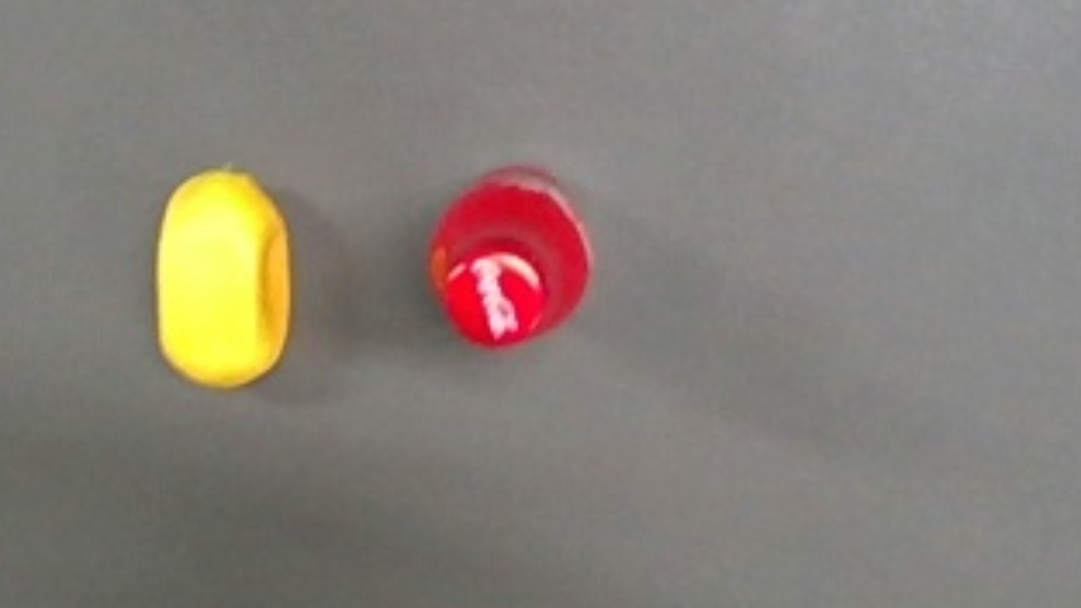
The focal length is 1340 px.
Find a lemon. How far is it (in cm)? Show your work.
Location: (222, 281)
Edges: (224, 171), (224, 388)
Apparent span = 388 - 171 = 217 px
True span ~ 8.0 cm
Distance from the camera = focal length * true span / apparent span = 1340 * 8.0 / 217 = 49.4 cm
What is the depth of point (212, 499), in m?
0.533
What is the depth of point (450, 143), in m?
0.514
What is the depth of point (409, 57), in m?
0.511
